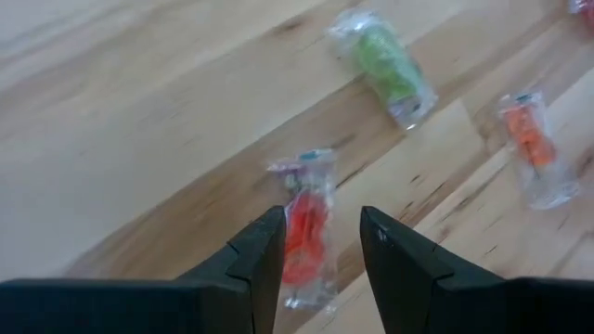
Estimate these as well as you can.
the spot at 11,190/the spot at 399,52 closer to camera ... the spot at 11,190
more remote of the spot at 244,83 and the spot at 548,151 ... the spot at 548,151
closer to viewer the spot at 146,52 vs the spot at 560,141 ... the spot at 146,52
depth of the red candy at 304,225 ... 148 mm
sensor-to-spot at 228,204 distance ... 139 mm
